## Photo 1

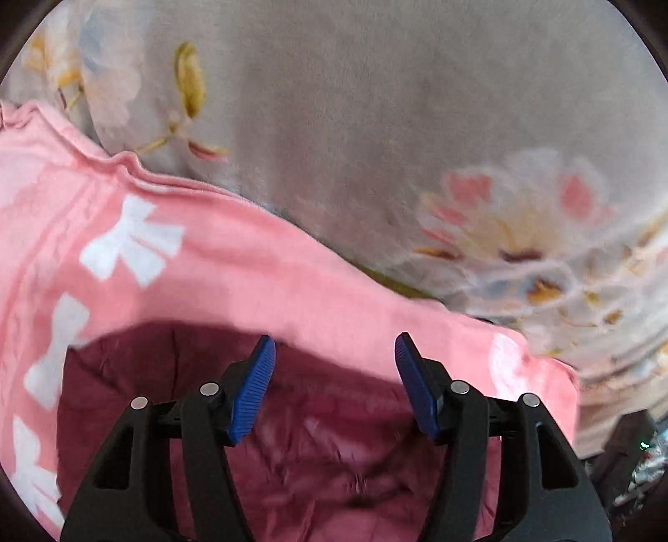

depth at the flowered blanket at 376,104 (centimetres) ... 13.9
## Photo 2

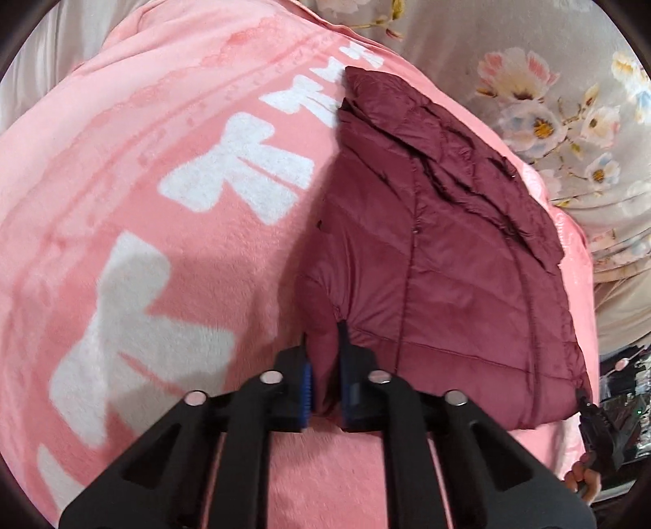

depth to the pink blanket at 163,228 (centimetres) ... 12.5
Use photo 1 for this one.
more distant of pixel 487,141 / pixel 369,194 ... pixel 369,194
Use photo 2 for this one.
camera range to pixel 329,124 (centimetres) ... 23.7
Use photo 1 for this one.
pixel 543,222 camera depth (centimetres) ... 17.0
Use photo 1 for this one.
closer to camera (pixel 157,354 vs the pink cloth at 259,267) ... pixel 157,354
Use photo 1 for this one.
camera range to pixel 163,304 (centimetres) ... 19.2
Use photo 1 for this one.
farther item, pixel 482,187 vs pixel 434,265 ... pixel 434,265
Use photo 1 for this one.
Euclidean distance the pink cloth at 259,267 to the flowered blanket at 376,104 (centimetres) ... 18.6
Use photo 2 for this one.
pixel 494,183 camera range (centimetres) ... 28.5
